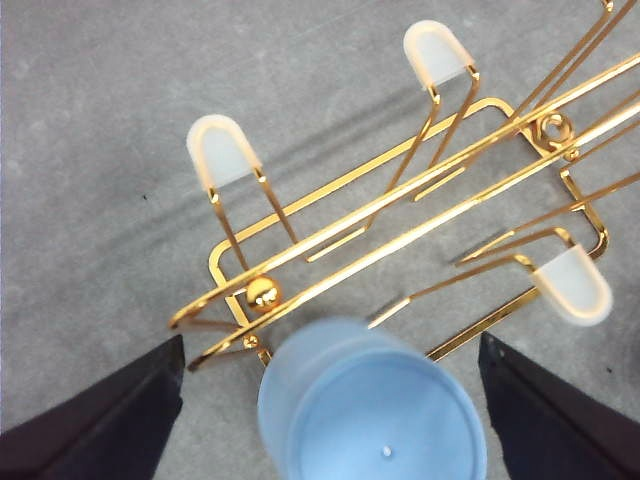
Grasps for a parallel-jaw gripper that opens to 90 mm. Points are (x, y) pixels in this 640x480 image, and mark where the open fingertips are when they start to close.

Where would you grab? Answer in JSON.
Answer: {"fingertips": [[342, 208], [370, 249]]}

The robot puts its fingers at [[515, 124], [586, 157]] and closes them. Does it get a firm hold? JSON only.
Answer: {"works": false, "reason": "misses"}

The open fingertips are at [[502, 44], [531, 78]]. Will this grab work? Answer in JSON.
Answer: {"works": false, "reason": "finger_hits_object"}

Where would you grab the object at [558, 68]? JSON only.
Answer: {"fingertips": [[542, 64], [573, 103]]}

